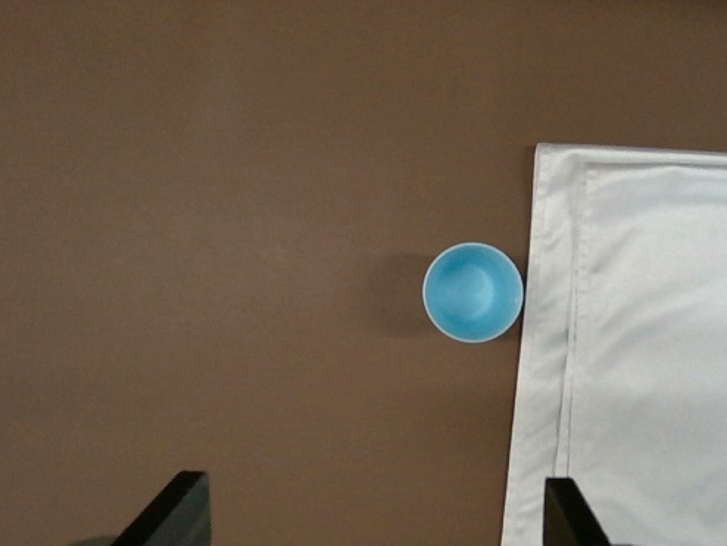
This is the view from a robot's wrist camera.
The blue cup should sit in the middle of the final image. Trimming is not allowed, only adding canvas: which side, right or left?
Answer: right
Suppose the robot wants the blue cup to leave its view as fast as possible. Should it rotate the camera left or right?
Answer: left
